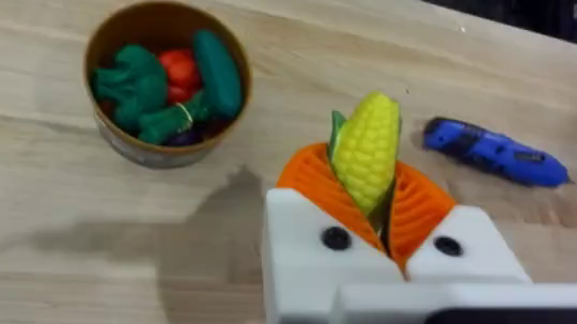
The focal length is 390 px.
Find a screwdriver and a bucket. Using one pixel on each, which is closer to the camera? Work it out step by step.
Screwdriver: at (494, 150), depth ≈ 48.7 cm
Bucket: at (168, 83), depth ≈ 34.2 cm
Compare the depths: 34.2 < 48.7
Closer: bucket
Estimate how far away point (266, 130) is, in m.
0.449
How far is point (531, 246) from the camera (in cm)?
51.3
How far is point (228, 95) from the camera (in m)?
0.337
